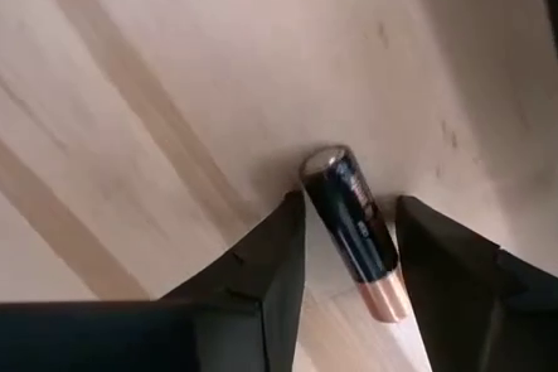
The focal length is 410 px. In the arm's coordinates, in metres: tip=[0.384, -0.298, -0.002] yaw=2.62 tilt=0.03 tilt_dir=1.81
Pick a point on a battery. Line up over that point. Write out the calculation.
Battery: at (331, 177)
Spot straight below the gripper: (361, 218)
Gap right in the image ≈ -0.008 m
Gap up in the image ≈ 0.018 m
Image right, in the arm's axes = (cos(yaw), sin(yaw)) = (cos(2.62), sin(2.62)) = (-0.867, 0.498)
Image up, in the arm's axes = (-sin(yaw), cos(yaw)) = (-0.498, -0.867)
Move = gap right · image right + gap up · image up = -0.008 · (-0.867, 0.498) + 0.018 · (-0.498, -0.867) = (-0.002, -0.020) m
New position = tip + move = (0.384, -0.298) + (-0.002, -0.020) = (0.382, -0.318) m
Distance to move = √((-0.002)² + (-0.020)²) = 0.02010 m
Lined up before the move (within 0.02 m)? 0.02010 ≥ 0.02, so no
